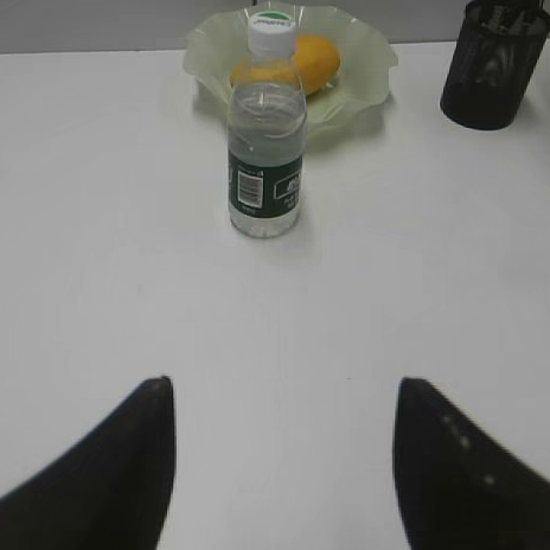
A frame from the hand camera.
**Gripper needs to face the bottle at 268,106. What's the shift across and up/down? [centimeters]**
0.6 cm to the left and 3.5 cm up, then it's aligned.

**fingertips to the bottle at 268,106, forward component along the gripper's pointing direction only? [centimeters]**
30.1 cm more.

